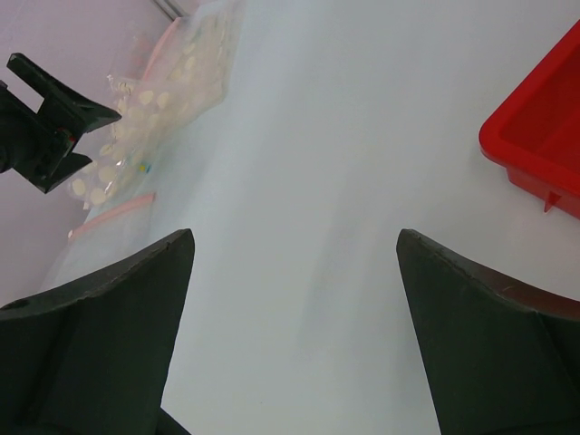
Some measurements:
- When you look at this picture and think about how far things are from the camera, which would you say is nearer, the surface at 482,381 or the surface at 154,220?
- The surface at 482,381
- am i right that the surface at 72,56 is further from camera than the surface at 388,294
Answer yes or no.
- Yes
- Tell me how far it is between the surface at 158,161 and the surface at 124,47. In cm, please.
- 28.6 centimetres
- Estimate how far from the lens the surface at 124,47 is. In cm, please.
- 76.0 centimetres
- At what distance from the camera does the surface at 78,396 appear? In cm, please.
- 7.4 centimetres
- In this picture, how far from the camera is the surface at 158,161? In cm, please.
- 69.8 centimetres
- What is the direct line distance between the surface at 388,294 and the surface at 72,56? In cm, please.
- 74.2 centimetres
